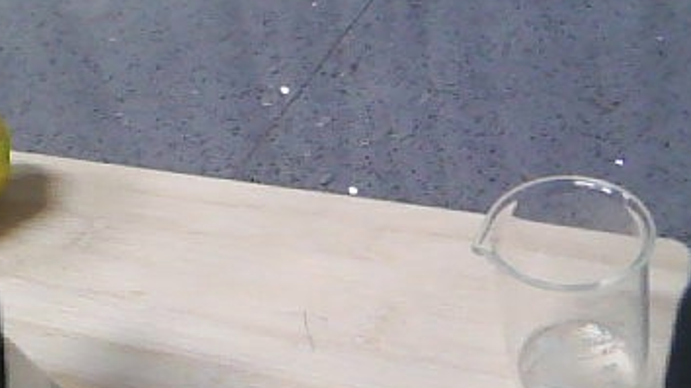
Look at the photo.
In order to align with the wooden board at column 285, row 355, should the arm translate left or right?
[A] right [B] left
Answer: B
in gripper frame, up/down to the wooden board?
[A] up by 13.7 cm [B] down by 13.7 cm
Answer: B
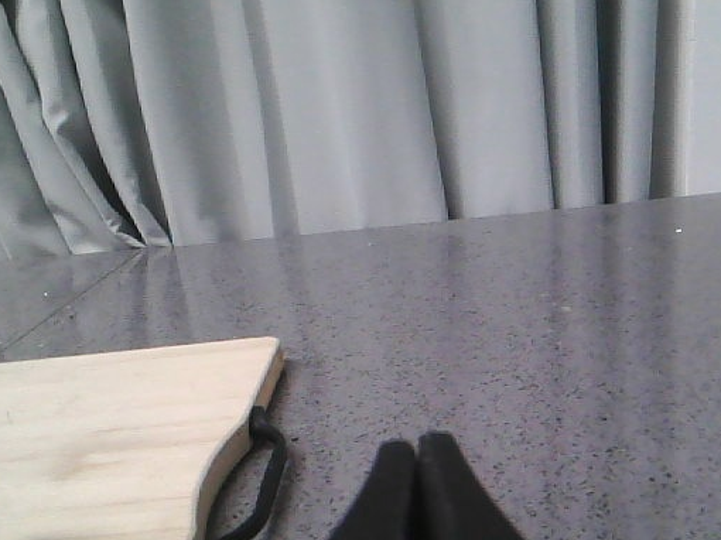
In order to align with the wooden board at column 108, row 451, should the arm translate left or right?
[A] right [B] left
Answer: B
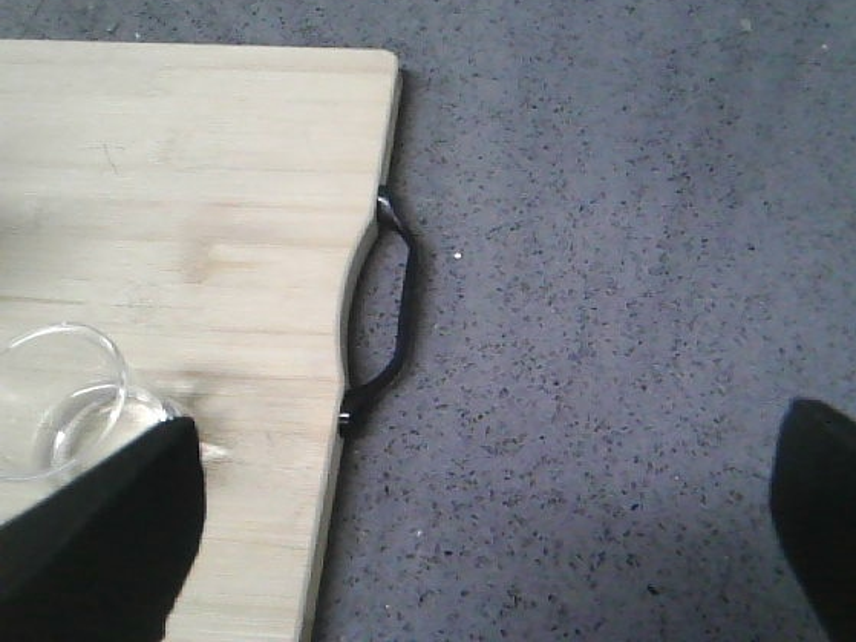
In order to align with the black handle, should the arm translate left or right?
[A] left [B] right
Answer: A
